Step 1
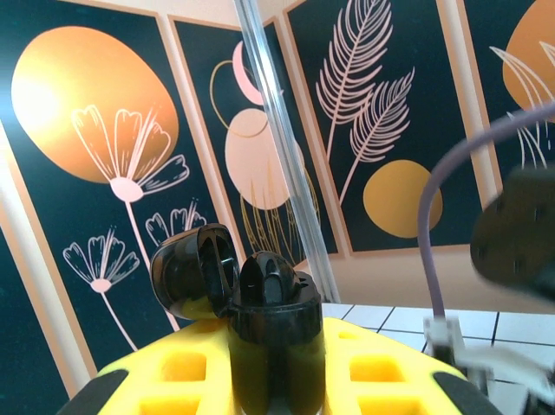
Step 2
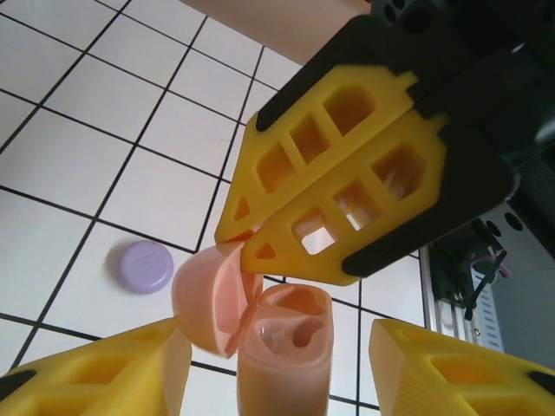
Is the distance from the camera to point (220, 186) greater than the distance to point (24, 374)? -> yes
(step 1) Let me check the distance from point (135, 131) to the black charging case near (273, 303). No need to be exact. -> 611 millimeters
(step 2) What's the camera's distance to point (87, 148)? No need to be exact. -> 352 millimeters
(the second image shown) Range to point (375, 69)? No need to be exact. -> 76 millimeters
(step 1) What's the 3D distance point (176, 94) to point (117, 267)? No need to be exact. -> 354 millimeters
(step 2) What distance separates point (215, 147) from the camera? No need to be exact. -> 423 millimeters
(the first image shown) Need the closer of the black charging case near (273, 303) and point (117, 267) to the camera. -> the black charging case near (273, 303)
